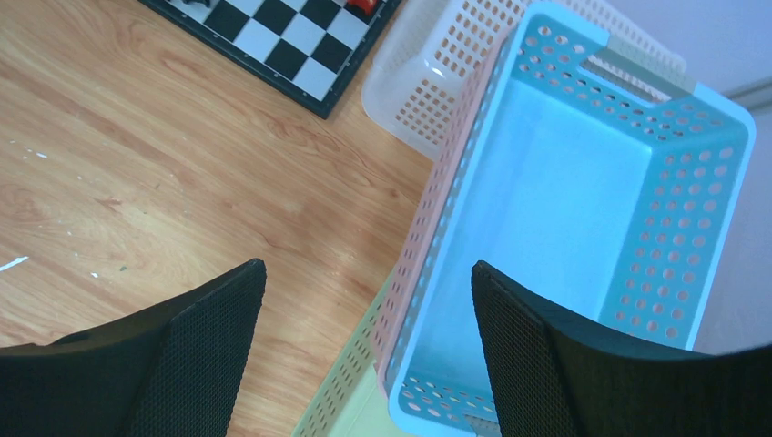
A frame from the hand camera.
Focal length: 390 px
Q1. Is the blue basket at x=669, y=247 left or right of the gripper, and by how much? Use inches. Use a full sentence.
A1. The lateral offset of the blue basket at x=669, y=247 from the gripper fingertips is 10 in right.

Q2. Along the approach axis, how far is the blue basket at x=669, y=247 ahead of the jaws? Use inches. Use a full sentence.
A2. Along the tool axis, the blue basket at x=669, y=247 sits beyond the tool tip by 4 in.

